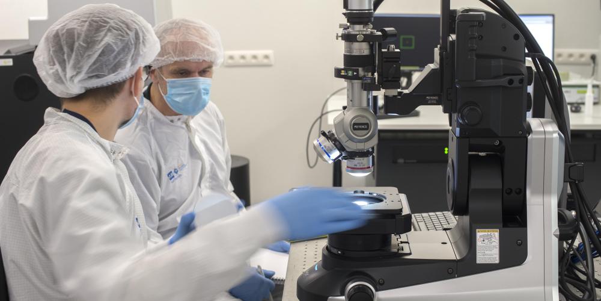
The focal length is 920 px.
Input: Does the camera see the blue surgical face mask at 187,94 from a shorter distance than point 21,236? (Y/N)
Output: N
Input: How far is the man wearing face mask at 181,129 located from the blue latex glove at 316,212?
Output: 1.16 metres
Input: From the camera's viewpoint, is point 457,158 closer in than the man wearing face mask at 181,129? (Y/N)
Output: Y
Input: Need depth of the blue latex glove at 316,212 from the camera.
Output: 2.10 metres
